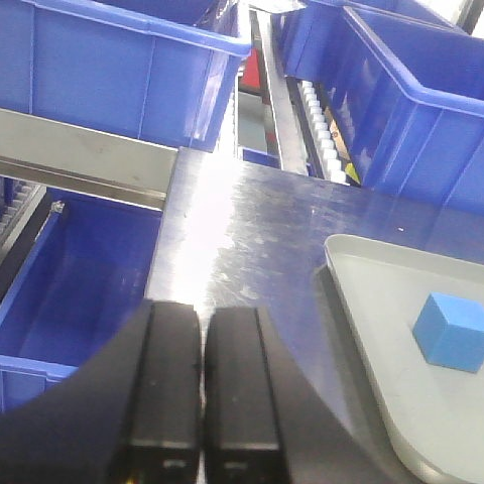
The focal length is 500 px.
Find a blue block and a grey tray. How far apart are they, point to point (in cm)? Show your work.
Blue block: pixel (455, 332), depth ≈ 31.1 cm
Grey tray: pixel (457, 426), depth ≈ 28.4 cm
Gap across the image ≈ 4.9 cm
Depth gap = 31.1 - 28.4 = 2.7 cm
Straight-line distance = sqrt(gap across the image^2 + depth gap^2) = sqrt(4.9^2 + 2.7^2) = 5.6 cm
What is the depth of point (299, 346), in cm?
32.2
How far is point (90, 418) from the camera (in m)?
0.071
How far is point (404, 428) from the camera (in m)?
0.274
